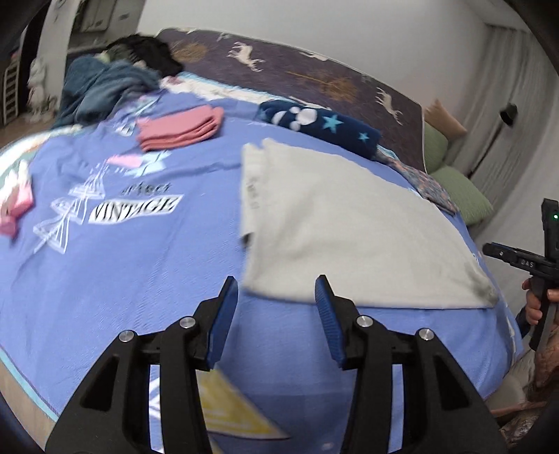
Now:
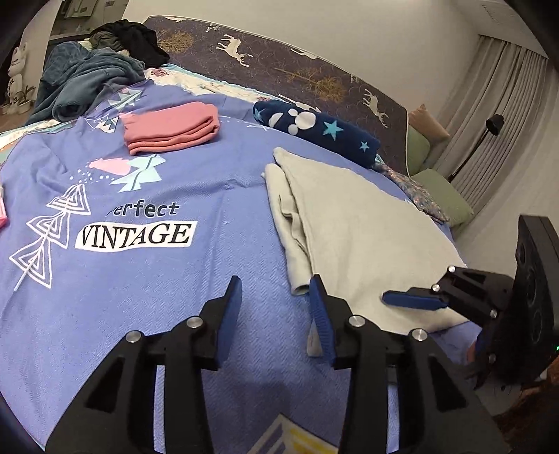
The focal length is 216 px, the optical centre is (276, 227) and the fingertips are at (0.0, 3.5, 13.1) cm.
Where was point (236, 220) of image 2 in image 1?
[212, 193]
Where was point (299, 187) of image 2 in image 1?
[281, 170]
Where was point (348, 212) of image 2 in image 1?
[334, 194]
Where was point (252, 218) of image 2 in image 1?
[226, 191]
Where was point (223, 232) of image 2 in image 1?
[199, 201]
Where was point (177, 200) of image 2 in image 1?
[170, 181]
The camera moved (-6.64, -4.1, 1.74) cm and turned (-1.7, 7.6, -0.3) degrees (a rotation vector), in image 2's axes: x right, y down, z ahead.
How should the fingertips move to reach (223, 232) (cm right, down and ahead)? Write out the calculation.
In image 1: (199, 201)
Lens distortion: too large to triangulate
Depth by eye: about 19.8 cm
Right of the camera = (x - centre x) * depth / focal length = (223 - 276) * 19.8 / 216 = -4.9 cm
Down from the camera = (y - centre y) * depth / focal length = (232 - 227) * 19.8 / 216 = 0.5 cm
Offset = (right, down, depth) - fingertips = (-4.9, 0.5, 19.8) - (0.0, 3.5, 13.1) = (-4.9, -3.0, 6.7) cm
Between the fingers? no
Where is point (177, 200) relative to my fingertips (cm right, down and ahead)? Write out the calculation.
In image 1: (170, 181)
Lens distortion: too large to triangulate
Depth by eye: about 23.0 cm
Right of the camera: about -11.5 cm
Down from the camera: about -3.0 cm
Offset = (right, down, depth) - fingertips = (-11.5, -3.0, 23.0) - (0.0, 3.5, 13.1) = (-11.5, -6.5, 9.9) cm
Between the fingers? no
